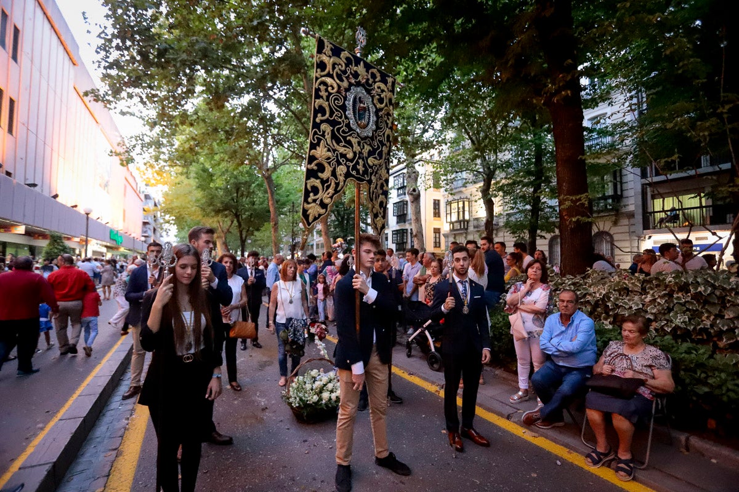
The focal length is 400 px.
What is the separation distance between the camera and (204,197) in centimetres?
2820

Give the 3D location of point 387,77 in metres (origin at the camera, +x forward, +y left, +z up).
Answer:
(4.16, -0.18, 1.78)

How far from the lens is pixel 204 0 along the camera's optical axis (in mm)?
8750

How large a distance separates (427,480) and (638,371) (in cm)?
222

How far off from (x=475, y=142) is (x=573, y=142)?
336 inches

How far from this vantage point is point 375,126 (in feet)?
12.9

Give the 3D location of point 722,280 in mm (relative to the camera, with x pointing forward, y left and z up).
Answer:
(4262, -3795, -368)

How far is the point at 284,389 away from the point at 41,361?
16.5 ft

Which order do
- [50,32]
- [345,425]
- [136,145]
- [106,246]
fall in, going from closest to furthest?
[345,425], [136,145], [50,32], [106,246]

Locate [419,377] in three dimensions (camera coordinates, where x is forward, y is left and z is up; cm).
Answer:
(618, -77, -205)

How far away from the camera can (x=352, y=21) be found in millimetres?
8062

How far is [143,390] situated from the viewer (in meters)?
2.86

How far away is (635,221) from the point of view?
77.0 ft

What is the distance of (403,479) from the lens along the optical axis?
3.33 m

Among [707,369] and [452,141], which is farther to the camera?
[452,141]

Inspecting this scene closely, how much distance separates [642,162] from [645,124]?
1709 mm

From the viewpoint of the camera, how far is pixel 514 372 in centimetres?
573

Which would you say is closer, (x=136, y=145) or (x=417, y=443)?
(x=417, y=443)

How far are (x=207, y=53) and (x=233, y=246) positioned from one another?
5312 centimetres

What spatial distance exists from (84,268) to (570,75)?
1681cm

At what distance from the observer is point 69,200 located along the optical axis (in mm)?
26516

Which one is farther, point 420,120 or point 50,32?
point 50,32

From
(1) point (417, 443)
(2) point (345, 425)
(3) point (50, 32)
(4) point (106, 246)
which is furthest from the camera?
(4) point (106, 246)
